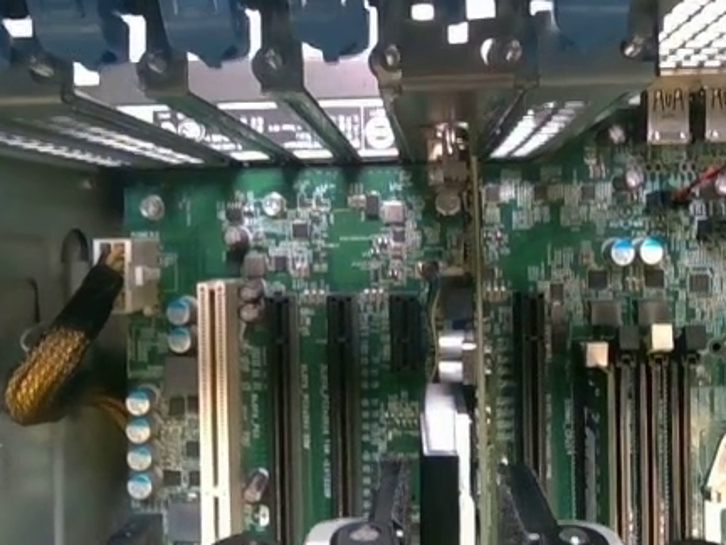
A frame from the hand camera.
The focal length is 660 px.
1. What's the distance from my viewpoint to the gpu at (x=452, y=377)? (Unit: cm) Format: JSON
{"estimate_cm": 16.3}
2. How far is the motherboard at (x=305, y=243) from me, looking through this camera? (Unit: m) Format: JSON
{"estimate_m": 0.225}
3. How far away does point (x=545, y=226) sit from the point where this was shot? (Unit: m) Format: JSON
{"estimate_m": 0.217}
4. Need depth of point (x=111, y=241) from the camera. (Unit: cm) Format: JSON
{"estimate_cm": 20.7}
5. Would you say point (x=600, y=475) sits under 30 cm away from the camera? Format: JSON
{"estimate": true}
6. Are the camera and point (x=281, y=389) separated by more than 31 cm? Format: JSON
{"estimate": false}
